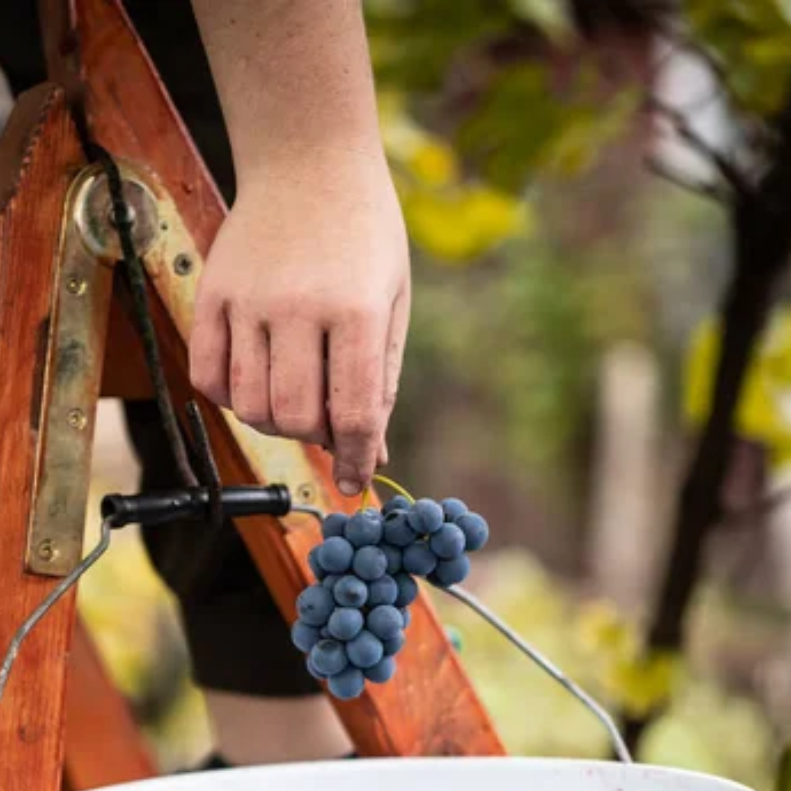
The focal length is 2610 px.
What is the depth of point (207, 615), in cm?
144.5
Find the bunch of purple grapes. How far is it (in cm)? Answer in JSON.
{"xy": [379, 585], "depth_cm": 110.4}
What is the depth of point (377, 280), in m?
1.050
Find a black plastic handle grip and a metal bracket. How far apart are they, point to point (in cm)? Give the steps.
Black plastic handle grip: pixel (196, 505), depth ≈ 115.2 cm
Metal bracket: pixel (76, 365), depth ≈ 114.8 cm
Gap across the image ≈ 8.0 cm
Depth gap = 115.2 − 114.8 = 0.4 cm
Distance = √(gap across the image² + depth gap²) = √(8.0² + 0.4²) = 8.0 cm
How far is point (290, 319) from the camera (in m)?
1.047
